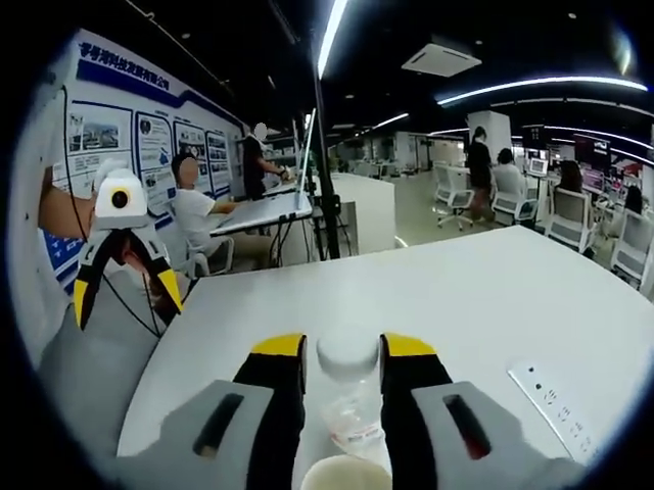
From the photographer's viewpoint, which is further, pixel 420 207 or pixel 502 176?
pixel 420 207

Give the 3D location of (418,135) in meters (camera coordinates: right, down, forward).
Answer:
(1.972, -2.534, 4.667)

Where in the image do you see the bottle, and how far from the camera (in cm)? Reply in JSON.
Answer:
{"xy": [353, 408], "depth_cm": 19.5}

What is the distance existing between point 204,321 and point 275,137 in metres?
5.209

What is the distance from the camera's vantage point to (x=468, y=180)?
2.941 m

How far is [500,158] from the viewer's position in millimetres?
2079

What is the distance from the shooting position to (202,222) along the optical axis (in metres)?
1.272

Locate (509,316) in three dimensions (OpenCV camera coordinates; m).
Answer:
(0.306, 0.143, 0.277)

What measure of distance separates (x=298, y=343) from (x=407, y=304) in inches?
12.93

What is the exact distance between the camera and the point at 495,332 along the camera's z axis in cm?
25.8

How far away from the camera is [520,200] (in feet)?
6.087

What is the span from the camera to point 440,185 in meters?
2.878

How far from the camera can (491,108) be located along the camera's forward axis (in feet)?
12.028

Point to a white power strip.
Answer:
[557, 403]

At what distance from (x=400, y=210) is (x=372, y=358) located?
375.6cm

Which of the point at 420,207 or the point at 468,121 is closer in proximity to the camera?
the point at 420,207

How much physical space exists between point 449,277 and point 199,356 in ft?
1.717

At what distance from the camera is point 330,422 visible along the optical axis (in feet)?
0.587

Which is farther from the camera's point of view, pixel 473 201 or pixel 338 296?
pixel 473 201

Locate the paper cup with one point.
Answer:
[346,475]
